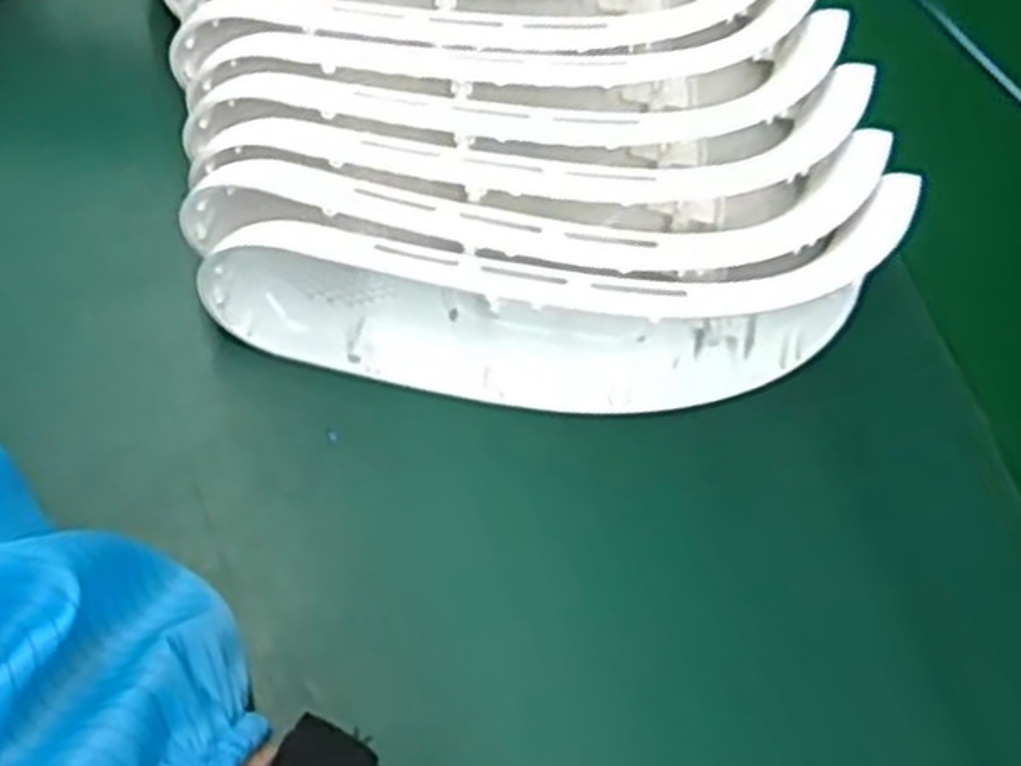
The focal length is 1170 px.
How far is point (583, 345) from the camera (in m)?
0.306
